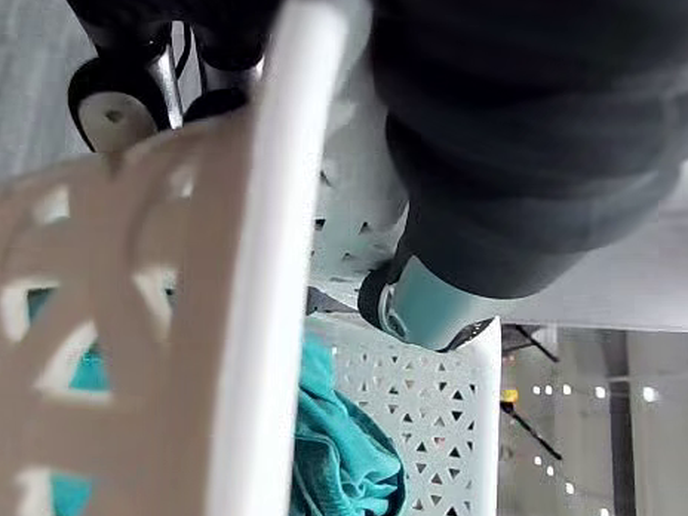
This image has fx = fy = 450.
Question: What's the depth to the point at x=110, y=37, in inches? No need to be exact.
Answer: approx. 3 in

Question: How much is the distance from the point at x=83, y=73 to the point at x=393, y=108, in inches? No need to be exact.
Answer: approx. 3 in

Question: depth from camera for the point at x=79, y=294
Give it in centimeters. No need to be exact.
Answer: approx. 6 cm

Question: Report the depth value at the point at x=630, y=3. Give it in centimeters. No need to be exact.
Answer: approx. 4 cm

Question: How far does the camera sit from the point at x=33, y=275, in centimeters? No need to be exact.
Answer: approx. 7 cm

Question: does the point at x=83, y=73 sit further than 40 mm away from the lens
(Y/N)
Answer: Y

